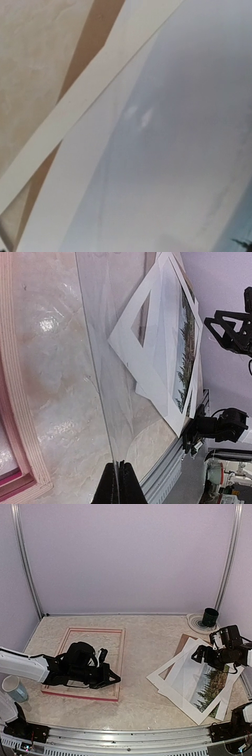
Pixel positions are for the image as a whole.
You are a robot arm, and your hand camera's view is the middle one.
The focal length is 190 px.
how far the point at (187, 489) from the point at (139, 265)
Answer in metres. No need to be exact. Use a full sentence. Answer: The distance separating the point at (187, 489) and the point at (139, 265) is roughly 0.62m.
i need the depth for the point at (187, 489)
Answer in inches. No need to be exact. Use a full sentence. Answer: Looking through the camera, the point at (187, 489) is about 20in away.
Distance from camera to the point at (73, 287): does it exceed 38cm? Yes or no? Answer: no
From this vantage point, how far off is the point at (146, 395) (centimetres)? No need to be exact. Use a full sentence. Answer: Along the camera's viewing axis, the point at (146, 395) is 29cm out.
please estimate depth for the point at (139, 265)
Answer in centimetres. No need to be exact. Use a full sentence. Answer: From the lens, the point at (139, 265) is about 29cm away.
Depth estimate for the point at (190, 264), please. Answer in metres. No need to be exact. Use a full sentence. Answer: Along the camera's viewing axis, the point at (190, 264) is 0.58m out.
